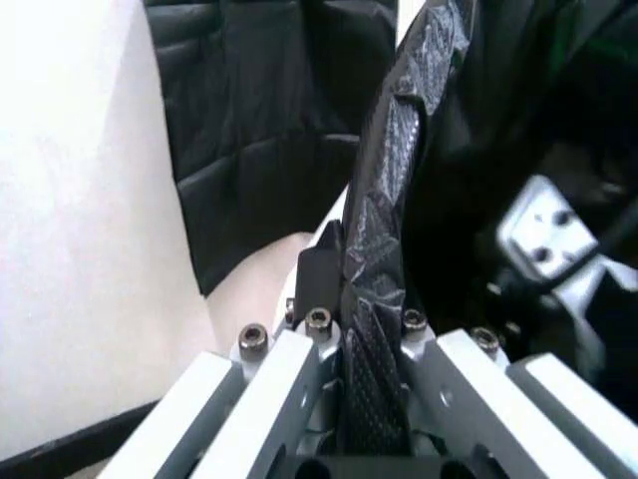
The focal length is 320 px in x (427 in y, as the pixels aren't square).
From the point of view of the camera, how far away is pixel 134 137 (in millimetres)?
371

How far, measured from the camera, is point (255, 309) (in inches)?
19.98

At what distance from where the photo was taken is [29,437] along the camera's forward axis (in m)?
0.432

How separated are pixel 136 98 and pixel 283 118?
0.555 ft

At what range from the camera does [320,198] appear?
1.503 ft

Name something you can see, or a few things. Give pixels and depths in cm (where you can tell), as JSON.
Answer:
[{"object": "pale bin wall", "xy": [264, 285], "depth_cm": 50.1}, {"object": "bag", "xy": [385, 199]}]

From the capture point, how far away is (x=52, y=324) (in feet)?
1.311

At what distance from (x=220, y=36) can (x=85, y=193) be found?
0.207 m

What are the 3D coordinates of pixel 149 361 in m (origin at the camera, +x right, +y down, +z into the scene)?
(-0.245, 0.128, 0.465)

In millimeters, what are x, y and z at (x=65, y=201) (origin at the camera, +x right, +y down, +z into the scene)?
(-290, -36, 365)

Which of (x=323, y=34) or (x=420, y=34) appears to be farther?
(x=323, y=34)

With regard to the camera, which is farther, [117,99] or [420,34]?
[117,99]

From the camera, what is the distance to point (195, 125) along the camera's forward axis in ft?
1.104

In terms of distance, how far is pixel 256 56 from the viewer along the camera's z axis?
37.7cm

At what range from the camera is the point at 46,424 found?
43.6 centimetres

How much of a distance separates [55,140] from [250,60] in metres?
0.221

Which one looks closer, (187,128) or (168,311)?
(187,128)

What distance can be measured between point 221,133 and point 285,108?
87 millimetres
